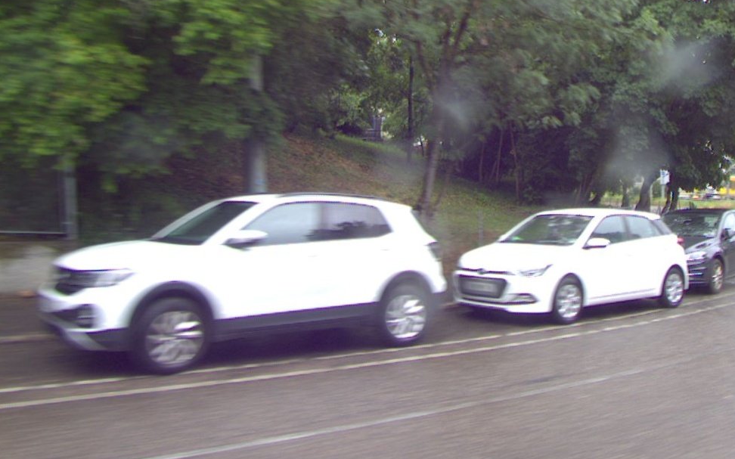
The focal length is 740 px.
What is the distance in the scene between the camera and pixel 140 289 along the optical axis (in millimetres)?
6542

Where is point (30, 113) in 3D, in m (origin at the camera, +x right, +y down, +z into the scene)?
(-3.81, -1.28, 8.61)

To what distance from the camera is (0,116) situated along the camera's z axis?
339 inches

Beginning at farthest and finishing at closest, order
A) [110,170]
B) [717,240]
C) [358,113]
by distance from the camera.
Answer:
[358,113] > [717,240] > [110,170]

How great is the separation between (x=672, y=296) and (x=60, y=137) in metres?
8.92

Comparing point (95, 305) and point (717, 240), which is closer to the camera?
point (95, 305)

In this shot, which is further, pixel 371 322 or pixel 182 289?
pixel 371 322

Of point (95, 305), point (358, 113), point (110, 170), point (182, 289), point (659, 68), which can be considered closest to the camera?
point (95, 305)

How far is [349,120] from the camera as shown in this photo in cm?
4925

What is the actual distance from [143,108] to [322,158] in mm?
14907

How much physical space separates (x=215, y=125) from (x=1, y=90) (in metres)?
2.41

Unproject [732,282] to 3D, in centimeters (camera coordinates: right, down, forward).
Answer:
(663, 93, 1324)

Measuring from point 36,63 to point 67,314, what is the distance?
10.5ft

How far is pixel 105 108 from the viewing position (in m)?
8.96

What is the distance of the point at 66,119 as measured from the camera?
31.1 feet

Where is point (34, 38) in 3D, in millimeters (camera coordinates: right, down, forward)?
(-3951, -2181, 8979)

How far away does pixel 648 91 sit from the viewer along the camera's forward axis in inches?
703

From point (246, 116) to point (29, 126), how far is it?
9.73ft

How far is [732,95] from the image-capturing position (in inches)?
724

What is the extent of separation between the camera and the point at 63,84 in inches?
316

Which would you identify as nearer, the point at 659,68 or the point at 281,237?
the point at 281,237

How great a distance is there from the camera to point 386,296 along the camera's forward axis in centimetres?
779

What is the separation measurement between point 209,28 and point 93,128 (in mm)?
2080
